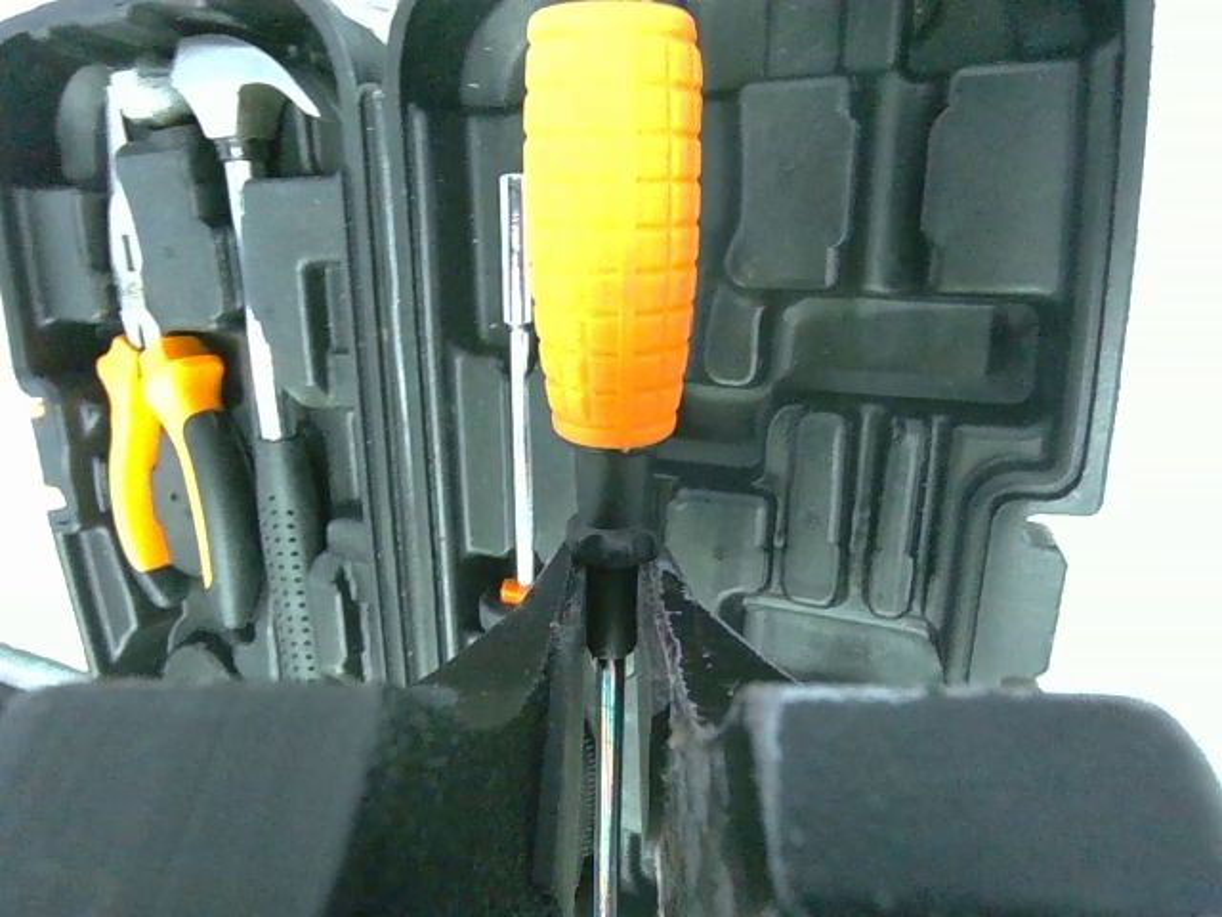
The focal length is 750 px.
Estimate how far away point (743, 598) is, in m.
0.171
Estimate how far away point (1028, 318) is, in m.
0.148
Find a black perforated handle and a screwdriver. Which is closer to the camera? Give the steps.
Black perforated handle: at (291, 514), depth ≈ 22.2 cm
Screwdriver: at (613, 67), depth ≈ 9.6 cm
Depths: 9.6 < 22.2
Closer to the camera: screwdriver
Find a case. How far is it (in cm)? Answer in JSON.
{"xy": [923, 163], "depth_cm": 14.4}
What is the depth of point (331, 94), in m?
0.182
